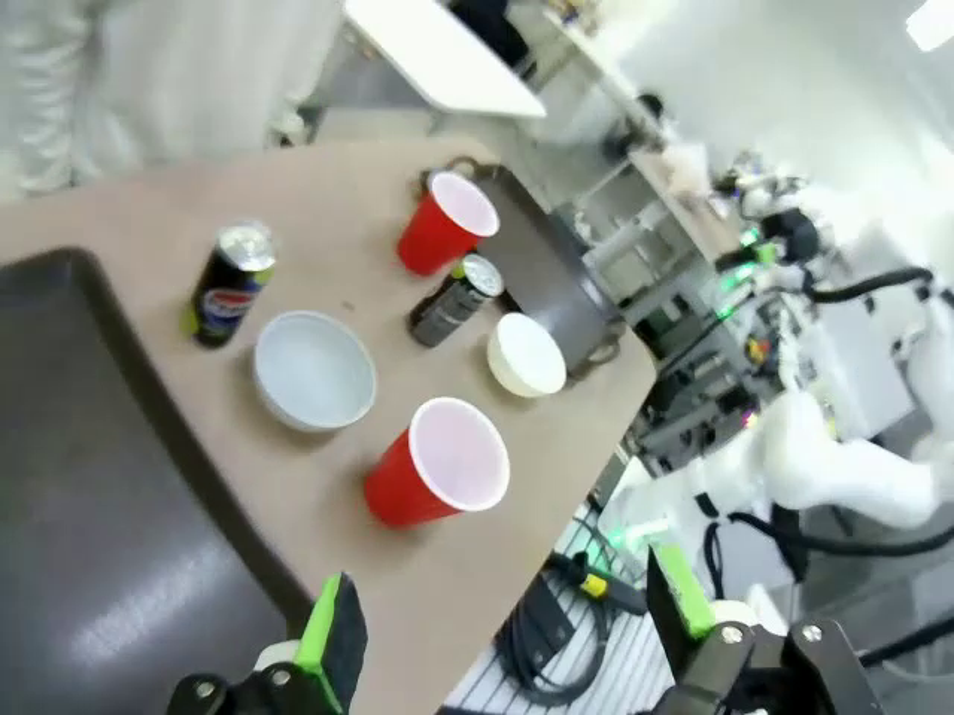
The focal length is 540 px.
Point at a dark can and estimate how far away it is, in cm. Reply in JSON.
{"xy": [455, 298], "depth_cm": 55.4}
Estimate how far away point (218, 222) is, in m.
0.506
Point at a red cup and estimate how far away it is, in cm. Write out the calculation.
Location: (440, 462)
Edge pixels: (366, 475), (504, 444)
Span in pixels = sqrt((504 - 366)**2 + (475 - 444)**2) = 141 px
Actual span ~ 12.4 cm
Distance from the camera = focal length * actual span / span in pixels = 540 * 12.4 / 141 = 47.5 cm
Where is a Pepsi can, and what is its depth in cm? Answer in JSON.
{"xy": [231, 283], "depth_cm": 37.5}
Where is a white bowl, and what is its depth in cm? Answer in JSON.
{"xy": [313, 368], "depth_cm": 49.5}
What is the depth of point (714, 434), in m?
3.252
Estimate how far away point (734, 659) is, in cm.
7.8
